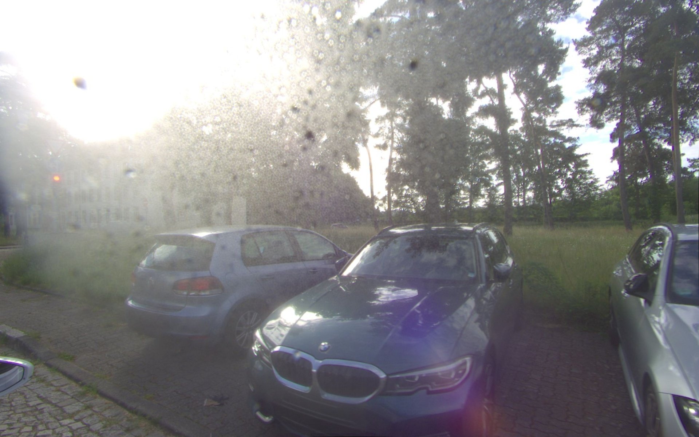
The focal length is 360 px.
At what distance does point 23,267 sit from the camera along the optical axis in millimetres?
9239

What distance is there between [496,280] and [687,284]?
4.30ft

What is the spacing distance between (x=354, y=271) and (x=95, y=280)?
19.1ft

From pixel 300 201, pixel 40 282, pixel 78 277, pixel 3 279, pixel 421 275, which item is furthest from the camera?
pixel 300 201

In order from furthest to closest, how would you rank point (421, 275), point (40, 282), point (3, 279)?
point (3, 279) → point (40, 282) → point (421, 275)

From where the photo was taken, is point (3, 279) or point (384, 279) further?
point (3, 279)

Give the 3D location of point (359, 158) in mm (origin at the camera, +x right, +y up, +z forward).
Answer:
(624, 4216, 23378)

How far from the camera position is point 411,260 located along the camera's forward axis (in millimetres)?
4677

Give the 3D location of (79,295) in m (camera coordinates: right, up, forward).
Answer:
(-5.17, -1.30, 6.84)

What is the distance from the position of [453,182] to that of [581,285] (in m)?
5.74

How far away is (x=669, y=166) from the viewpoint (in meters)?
41.2

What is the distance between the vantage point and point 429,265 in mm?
5076

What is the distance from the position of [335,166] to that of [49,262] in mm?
15282

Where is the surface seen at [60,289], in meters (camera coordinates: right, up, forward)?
(-6.02, -1.28, 7.45)

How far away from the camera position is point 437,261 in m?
5.24

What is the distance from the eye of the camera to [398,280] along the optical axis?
4397 mm

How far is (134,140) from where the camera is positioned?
19701 millimetres

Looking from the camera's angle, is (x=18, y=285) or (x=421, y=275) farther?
(x=18, y=285)

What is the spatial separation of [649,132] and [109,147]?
155 ft

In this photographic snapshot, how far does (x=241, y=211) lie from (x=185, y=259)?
62.9 meters

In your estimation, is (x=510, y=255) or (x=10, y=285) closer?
(x=510, y=255)

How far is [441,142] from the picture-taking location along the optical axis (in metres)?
8.30

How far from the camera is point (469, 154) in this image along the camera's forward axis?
9076 mm
